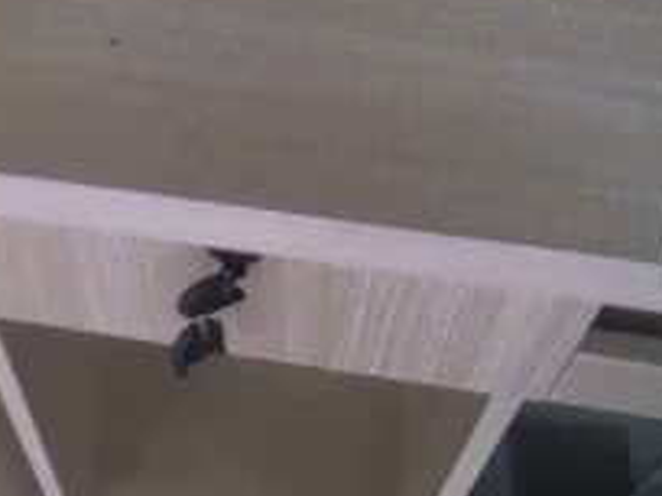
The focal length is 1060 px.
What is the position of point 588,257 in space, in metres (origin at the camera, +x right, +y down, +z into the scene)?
(0.082, 0.004, 0.367)

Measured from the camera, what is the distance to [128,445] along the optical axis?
0.887 meters

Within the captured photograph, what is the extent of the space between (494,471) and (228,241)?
0.714 metres

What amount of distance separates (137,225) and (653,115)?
0.617 ft

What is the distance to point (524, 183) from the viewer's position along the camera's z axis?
1.240ft

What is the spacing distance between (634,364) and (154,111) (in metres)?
0.225

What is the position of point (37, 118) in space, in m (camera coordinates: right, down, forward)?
(-0.106, -0.046, 0.369)

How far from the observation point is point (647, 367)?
460 millimetres

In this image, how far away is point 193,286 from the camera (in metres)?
0.403

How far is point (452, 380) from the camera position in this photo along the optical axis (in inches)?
19.00

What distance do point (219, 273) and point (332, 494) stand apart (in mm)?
527

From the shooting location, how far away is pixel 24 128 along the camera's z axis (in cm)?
36.7

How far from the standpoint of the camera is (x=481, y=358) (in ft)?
1.514

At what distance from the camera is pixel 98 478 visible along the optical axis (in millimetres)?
868

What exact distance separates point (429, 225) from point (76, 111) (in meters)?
0.130

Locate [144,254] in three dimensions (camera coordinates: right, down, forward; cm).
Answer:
(-7.4, 0.3, 41.0)

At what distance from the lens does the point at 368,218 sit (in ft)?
1.191
